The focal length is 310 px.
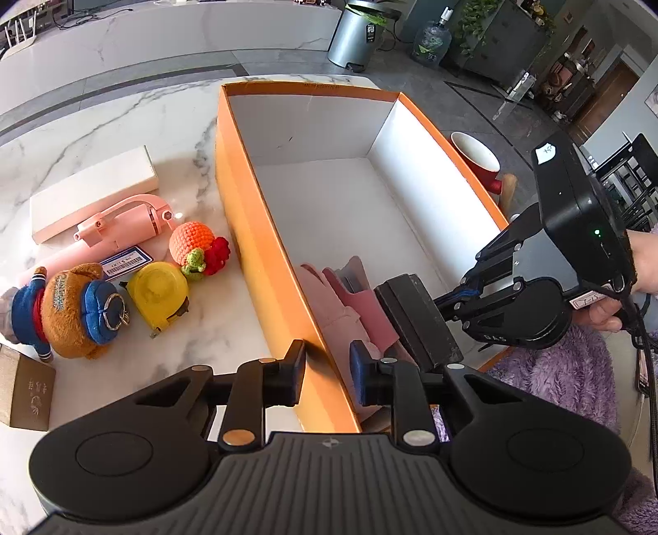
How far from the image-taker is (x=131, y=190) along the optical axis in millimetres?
254

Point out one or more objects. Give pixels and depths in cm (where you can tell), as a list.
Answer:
- barcode card (127, 261): 23.0 cm
- yellow tape measure (159, 292): 22.4 cm
- orange box (247, 231)
- white box (93, 194): 23.3 cm
- brown carton (25, 391)
- dark case (415, 321): 21.8 cm

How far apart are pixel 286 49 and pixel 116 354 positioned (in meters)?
1.849

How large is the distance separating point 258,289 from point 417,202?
22.1 cm

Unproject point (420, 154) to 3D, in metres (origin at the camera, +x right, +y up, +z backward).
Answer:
(0.103, 0.137, -0.319)

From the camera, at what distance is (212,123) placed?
36.3cm

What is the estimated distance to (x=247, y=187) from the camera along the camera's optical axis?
19.9cm

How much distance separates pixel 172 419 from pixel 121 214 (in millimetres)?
246

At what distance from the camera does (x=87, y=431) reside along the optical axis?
0.157 ft

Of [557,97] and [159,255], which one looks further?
[557,97]

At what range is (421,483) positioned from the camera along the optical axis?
46 millimetres

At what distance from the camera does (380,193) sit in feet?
1.248

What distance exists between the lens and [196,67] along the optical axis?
1.119 meters

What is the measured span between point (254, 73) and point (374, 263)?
1.341 m

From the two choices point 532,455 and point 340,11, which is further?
point 340,11

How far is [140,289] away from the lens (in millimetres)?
219

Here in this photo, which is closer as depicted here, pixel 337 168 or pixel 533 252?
pixel 533 252

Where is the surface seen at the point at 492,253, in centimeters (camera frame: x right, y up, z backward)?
(14.1, 1.9, -23.9)
